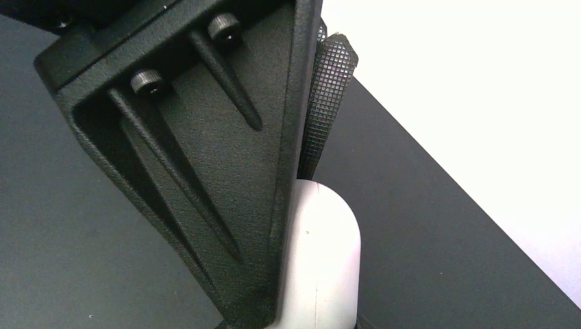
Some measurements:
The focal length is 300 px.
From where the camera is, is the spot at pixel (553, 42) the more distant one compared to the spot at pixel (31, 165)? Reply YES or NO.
YES
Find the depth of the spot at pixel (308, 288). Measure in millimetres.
The camera is 87 millimeters from the spot at pixel (308, 288).
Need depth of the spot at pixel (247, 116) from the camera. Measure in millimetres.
Roughly 73 millimeters.
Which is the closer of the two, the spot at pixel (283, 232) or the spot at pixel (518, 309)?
Should be the spot at pixel (283, 232).
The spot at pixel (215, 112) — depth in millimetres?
Estimated at 76 millimeters.
